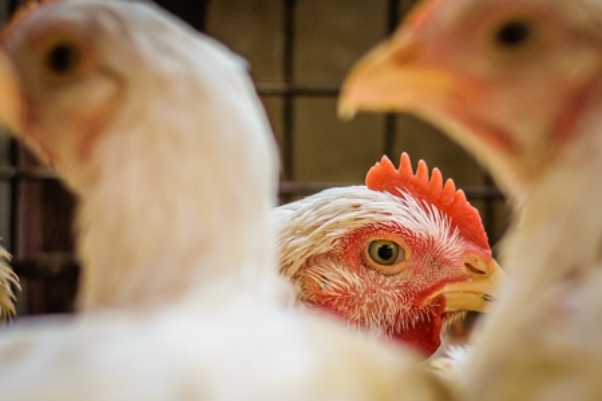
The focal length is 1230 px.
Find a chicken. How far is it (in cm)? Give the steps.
Position in the image: (389, 253)
Opposite edges: (280, 231), (502, 274)
Apparent span = sqrt((502 - 280)^2 + (274 - 231)^2) = 226 px
Real span: about 6.6 cm
Depth = focal length * real span / apparent span = 1230 * 6.6 / 226 = 35.9 cm
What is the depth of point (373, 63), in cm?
24.4
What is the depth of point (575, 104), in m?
0.237
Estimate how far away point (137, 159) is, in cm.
23.4
